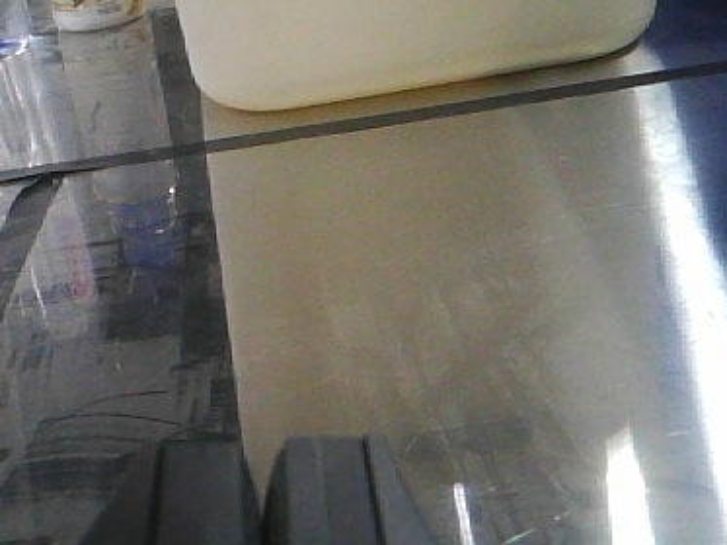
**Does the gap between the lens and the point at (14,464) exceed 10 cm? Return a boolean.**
True

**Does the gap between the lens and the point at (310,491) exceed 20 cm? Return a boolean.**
False

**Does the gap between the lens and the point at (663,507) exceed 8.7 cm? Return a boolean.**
True

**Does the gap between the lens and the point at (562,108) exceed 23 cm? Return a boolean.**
True

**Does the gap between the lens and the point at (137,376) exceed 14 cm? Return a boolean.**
True

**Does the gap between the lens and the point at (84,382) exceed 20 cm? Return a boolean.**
True

